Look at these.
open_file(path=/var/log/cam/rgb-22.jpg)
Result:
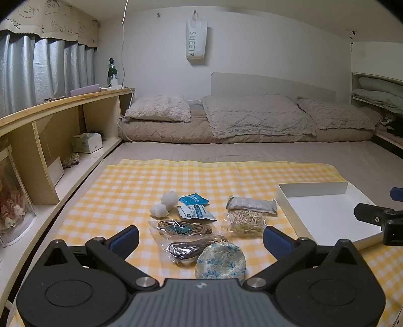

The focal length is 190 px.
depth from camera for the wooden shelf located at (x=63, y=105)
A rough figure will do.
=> The distance between the lens and the wooden shelf located at (x=63, y=105) is 0.43 m.
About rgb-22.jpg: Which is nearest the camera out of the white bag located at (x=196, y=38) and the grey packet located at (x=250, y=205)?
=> Between the white bag located at (x=196, y=38) and the grey packet located at (x=250, y=205), the one that comes first in depth is the grey packet.
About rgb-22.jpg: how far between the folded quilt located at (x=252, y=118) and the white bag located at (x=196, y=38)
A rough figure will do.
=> Between the folded quilt located at (x=252, y=118) and the white bag located at (x=196, y=38), the distance is 0.67 m.
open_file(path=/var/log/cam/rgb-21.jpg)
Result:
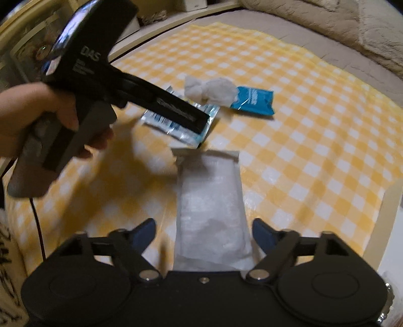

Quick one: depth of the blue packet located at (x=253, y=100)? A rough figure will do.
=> The z-distance from the camera to the blue packet located at (x=253, y=100) is 0.25 m.
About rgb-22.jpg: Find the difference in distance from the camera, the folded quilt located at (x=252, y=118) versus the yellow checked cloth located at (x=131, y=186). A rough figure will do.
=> The depth offset of the folded quilt located at (x=252, y=118) relative to the yellow checked cloth located at (x=131, y=186) is 0.45 m.
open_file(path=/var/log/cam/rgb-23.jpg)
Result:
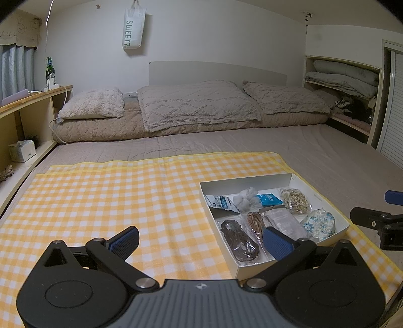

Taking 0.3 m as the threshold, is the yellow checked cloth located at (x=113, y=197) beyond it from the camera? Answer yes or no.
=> Yes.
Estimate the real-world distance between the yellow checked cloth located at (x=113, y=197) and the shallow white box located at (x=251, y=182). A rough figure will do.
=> The estimated distance from the shallow white box located at (x=251, y=182) to the yellow checked cloth located at (x=113, y=197) is 0.40 m.
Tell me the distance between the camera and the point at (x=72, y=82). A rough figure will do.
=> The point at (x=72, y=82) sits 0.93 m from the camera.
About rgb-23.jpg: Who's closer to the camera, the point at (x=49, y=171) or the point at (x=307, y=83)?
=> Of the point at (x=307, y=83) and the point at (x=49, y=171), the one nearer the lens is the point at (x=49, y=171).
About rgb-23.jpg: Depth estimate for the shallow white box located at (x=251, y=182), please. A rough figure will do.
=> From where the picture was taken, the shallow white box located at (x=251, y=182) is about 0.53 m away.
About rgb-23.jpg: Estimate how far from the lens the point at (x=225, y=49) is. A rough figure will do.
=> The scene depth at the point at (x=225, y=49) is 1.12 m.
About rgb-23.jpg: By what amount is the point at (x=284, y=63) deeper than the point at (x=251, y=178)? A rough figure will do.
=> The depth gap between the point at (x=251, y=178) and the farther point at (x=284, y=63) is 0.75 m.
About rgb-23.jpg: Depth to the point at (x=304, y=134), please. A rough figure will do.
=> The point at (x=304, y=134) has a depth from the camera of 1.04 m.
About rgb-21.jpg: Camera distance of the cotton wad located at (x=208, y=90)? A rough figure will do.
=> The depth of the cotton wad located at (x=208, y=90) is 0.25 m.
